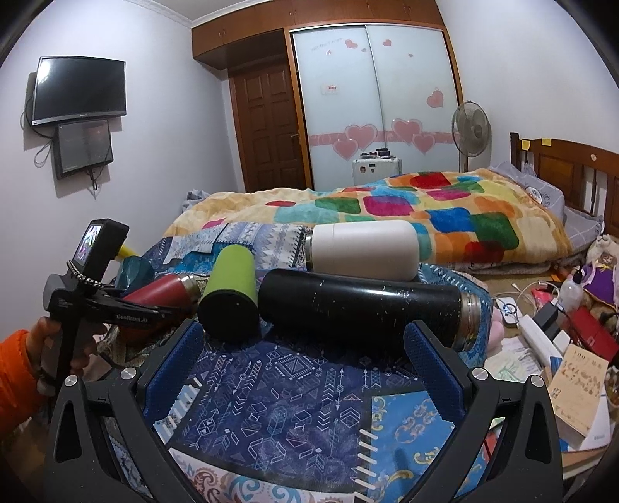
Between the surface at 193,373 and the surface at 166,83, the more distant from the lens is the surface at 166,83.
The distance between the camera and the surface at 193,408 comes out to 6.2 inches.
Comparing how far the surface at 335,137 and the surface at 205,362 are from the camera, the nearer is the surface at 205,362.
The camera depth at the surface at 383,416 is 5.5 inches.
